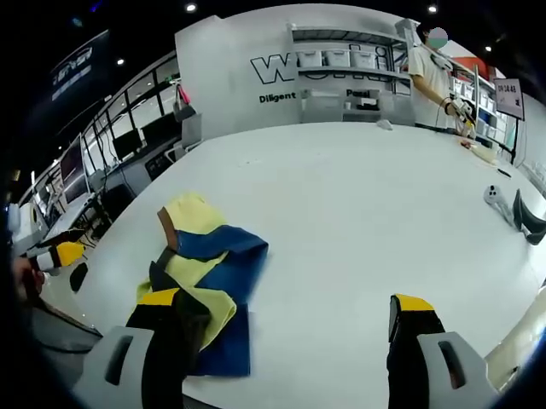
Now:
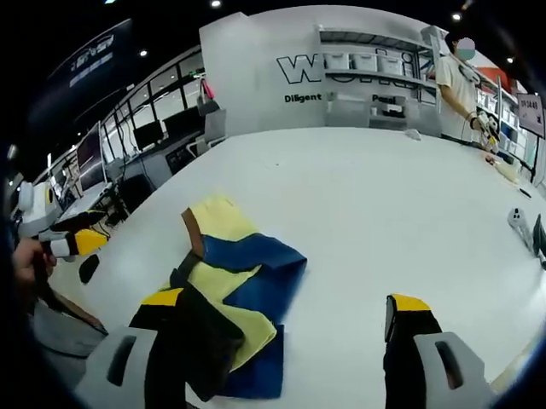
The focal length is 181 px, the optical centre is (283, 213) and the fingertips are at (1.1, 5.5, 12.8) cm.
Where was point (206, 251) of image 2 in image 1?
[180, 245]
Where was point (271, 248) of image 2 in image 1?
[237, 236]
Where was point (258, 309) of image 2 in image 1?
[222, 289]
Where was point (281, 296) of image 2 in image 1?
[245, 277]
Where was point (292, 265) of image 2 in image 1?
[254, 249]
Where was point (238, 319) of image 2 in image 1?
[205, 298]
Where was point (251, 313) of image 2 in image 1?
[215, 293]
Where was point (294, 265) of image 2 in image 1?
[257, 249]
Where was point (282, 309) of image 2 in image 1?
[246, 290]
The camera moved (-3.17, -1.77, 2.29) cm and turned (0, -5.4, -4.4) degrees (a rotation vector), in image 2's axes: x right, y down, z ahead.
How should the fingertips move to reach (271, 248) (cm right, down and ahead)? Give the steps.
Match in image 1: (237, 236)
Lens distortion: too large to triangulate
Depth ≈ 24.1 cm
Right of the camera = (x − centre x) × depth / focal length = (271 − 283) × 24.1 / 181 = -1.6 cm
Down from the camera = (y − centre y) × depth / focal length = (248 − 213) × 24.1 / 181 = 4.7 cm
Offset = (right, down, depth) − fingertips = (-1.6, 4.7, 24.1) − (1.1, 5.5, 12.8) = (-2.7, -0.8, 11.3) cm
Between the fingers? no
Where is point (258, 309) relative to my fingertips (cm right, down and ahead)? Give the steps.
Match in image 1: (222, 289)
Lens distortion: too large to triangulate
Depth ≈ 18.4 cm
Right of the camera ≈ -2.9 cm
Down from the camera ≈ 11.1 cm
Offset = (right, down, depth) − fingertips = (-2.9, 11.1, 18.4) − (1.1, 5.5, 12.8) = (-4.0, 5.6, 5.6) cm
Between the fingers? no
